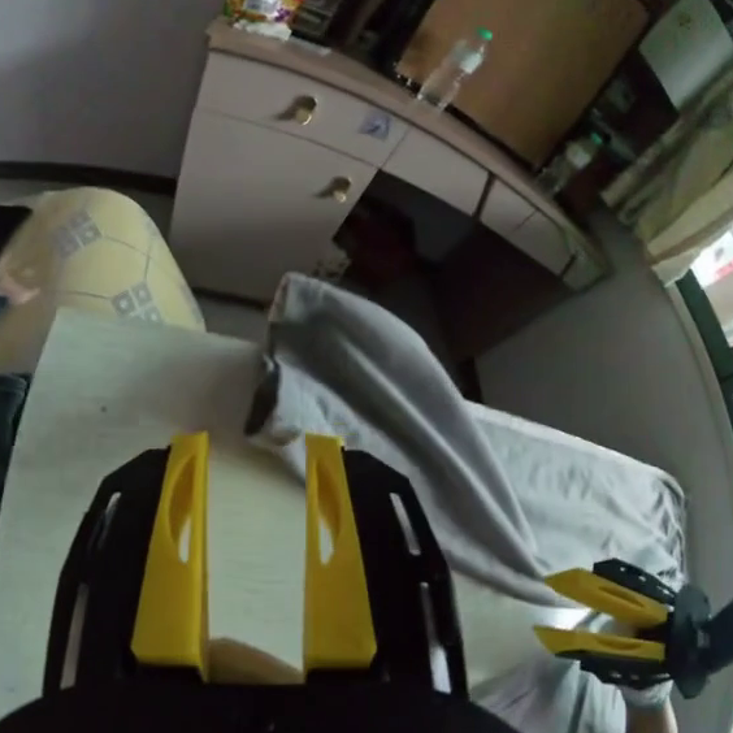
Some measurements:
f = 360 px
**If I'm looking through this camera, how far away is the surface at (1, 294)?**
around 272 millimeters

**If I'm looking through this camera, how far away is the surface at (529, 173)?**
around 937 millimeters

**If I'm looking through this camera, how far away is the surface at (475, 165)?**
around 757 millimeters

**If I'm looking through this camera, how far away is the surface at (464, 381)?**
around 1539 millimeters

**If I'm looking through this camera, how far away is the surface at (255, 160)?**
around 683 millimeters

